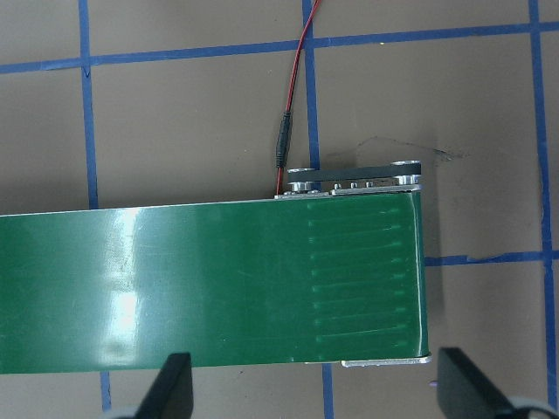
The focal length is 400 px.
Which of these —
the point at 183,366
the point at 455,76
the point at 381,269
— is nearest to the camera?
the point at 183,366

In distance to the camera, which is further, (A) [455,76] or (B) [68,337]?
(A) [455,76]

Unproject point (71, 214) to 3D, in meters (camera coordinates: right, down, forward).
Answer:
(-0.198, 0.007, 0.373)

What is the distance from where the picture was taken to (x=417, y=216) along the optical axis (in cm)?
36.3

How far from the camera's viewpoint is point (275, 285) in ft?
1.207

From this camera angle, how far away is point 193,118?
1.422 ft

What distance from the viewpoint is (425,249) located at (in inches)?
16.80

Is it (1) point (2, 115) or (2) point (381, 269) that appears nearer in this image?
(2) point (381, 269)

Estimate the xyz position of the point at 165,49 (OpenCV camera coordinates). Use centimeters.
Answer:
(-12.8, -16.9, 43.3)

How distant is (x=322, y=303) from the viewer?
1.201 feet

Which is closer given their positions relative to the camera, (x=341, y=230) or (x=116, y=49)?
(x=341, y=230)

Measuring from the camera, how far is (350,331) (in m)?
0.364

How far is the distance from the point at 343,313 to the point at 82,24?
0.408 m

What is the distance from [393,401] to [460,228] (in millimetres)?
198

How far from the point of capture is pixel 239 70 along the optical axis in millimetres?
430

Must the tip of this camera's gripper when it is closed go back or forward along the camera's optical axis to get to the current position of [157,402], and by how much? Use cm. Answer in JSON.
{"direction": "back", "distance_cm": 4.9}

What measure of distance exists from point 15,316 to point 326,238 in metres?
0.300

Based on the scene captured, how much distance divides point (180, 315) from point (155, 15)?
1.034 feet

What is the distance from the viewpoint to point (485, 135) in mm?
422

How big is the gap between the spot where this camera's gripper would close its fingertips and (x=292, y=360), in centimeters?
22.0

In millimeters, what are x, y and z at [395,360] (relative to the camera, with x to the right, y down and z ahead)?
(99, 139, 363)

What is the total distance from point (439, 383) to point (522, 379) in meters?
0.364

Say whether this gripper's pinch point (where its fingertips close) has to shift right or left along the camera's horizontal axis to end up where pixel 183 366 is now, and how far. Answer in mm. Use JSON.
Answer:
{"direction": "left", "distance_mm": 44}

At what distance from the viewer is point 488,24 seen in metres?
0.419

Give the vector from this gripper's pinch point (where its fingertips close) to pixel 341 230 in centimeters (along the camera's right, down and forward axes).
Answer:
(4.0, -3.8, 20.6)

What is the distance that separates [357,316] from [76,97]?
37.2cm

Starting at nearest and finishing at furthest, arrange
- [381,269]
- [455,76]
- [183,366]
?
[183,366]
[381,269]
[455,76]
